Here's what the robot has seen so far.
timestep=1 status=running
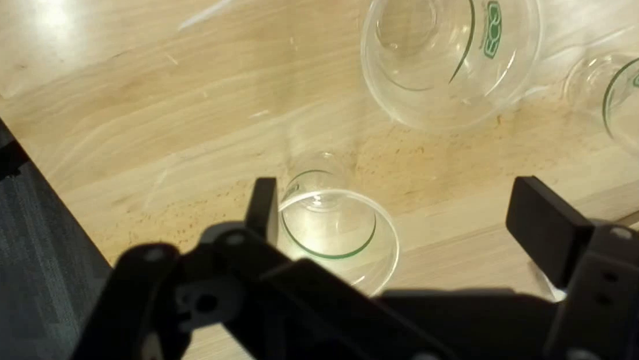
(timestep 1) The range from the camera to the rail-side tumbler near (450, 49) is three hundred twenty-one millimetres.
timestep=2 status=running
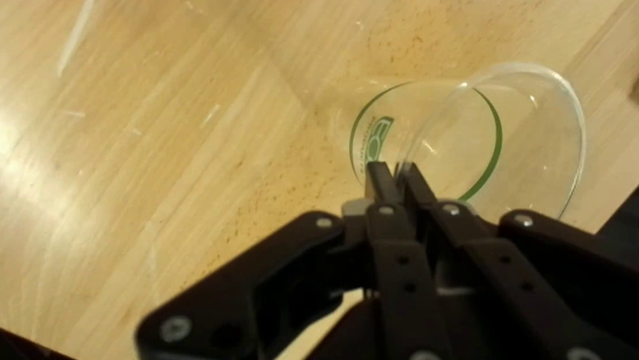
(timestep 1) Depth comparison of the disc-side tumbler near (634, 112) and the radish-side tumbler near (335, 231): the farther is the radish-side tumbler.
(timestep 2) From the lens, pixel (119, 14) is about two hundred thirty-six millimetres away.
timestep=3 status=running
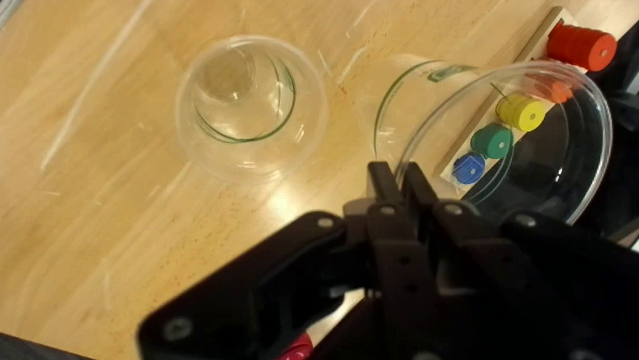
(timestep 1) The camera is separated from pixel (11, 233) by one thousand four hundred seventy-one millimetres.
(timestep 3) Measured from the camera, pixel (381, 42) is three hundred ninety-two millimetres away.
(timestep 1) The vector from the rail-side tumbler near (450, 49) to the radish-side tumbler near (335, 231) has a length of one hundred eighty-three millimetres.
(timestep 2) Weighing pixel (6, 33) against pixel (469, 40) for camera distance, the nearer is pixel (6, 33).
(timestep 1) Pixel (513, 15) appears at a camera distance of three hundred eleven millimetres.
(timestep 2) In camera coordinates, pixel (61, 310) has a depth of two hundred eighty-three millimetres.
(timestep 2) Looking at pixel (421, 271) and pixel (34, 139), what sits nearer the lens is pixel (421, 271).
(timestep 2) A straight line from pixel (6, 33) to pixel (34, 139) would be fifty-nine millimetres long.
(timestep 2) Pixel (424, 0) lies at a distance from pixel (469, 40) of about forty-one millimetres.
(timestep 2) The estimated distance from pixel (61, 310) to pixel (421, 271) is two hundred seventy-eight millimetres.
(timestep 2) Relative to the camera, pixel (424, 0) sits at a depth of two hundred sixty-three millimetres.
